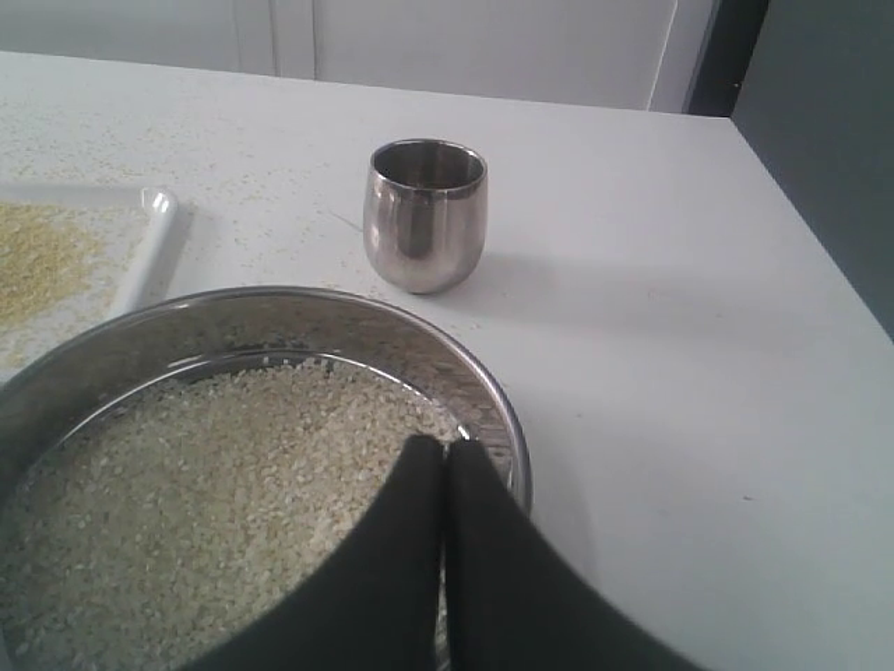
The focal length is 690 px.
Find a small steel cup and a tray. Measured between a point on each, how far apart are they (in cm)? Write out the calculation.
Small steel cup: at (401, 229), depth ≈ 38.9 cm
Tray: at (126, 222), depth ≈ 46.5 cm
Gap across the image ≈ 19.0 cm
Depth gap = 46.5 − 38.9 = 7.6 cm
Straight-line distance = √(gap across the image² + depth gap²) = √(19.0² + 7.6²) = 20.5 cm
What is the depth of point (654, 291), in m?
0.445
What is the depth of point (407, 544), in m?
0.081
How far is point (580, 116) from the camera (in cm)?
67.8
